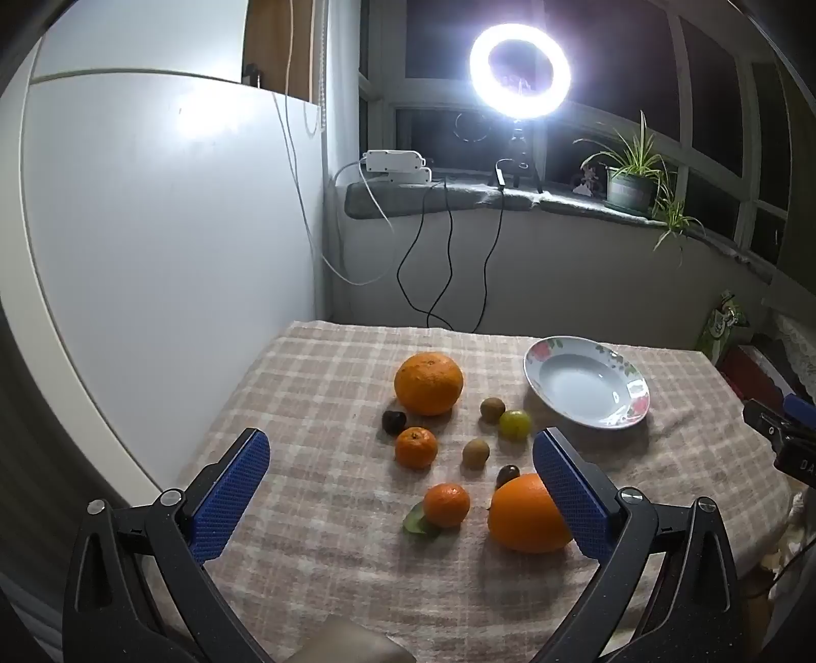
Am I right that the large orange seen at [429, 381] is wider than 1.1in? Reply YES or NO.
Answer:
YES.
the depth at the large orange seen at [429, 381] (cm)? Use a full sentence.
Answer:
From the lens, the large orange seen at [429, 381] is about 31.4cm away.
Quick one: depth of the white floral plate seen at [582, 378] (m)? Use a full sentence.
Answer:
The white floral plate seen at [582, 378] appears at a camera distance of 0.371m.
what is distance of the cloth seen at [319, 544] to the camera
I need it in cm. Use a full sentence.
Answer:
The cloth seen at [319, 544] lies at roughly 20.7cm from the camera.
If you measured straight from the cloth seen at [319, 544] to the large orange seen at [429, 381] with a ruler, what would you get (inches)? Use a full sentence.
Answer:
The cloth seen at [319, 544] and the large orange seen at [429, 381] are 7.4in apart.
